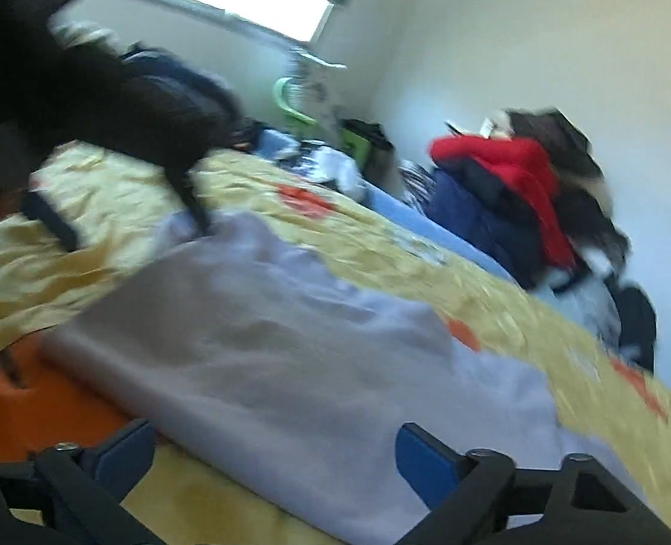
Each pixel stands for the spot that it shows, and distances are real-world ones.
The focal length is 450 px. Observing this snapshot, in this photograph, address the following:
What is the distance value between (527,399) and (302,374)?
198 millimetres

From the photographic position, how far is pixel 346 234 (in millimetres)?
557

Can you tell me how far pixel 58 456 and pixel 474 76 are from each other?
8.671 ft

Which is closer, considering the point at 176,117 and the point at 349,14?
the point at 176,117

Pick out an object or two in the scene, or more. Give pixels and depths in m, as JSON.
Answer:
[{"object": "garment", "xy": [288, 351], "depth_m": 0.253}]

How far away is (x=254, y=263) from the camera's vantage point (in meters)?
0.322

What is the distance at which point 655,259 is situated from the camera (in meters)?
1.632

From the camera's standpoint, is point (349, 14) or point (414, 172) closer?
point (414, 172)

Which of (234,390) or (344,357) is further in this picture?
(344,357)

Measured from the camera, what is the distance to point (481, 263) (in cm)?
72.9

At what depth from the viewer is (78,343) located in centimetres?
17.4

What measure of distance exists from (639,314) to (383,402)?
6.020 ft

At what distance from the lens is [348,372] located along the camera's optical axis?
264mm

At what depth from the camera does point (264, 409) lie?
203 mm

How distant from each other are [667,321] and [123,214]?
2068 mm

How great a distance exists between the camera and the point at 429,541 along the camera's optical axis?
5.9cm

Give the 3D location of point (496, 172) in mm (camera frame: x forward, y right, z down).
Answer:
(1484, 567, -355)

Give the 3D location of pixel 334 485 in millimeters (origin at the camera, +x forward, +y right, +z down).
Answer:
(177, 1, 90)
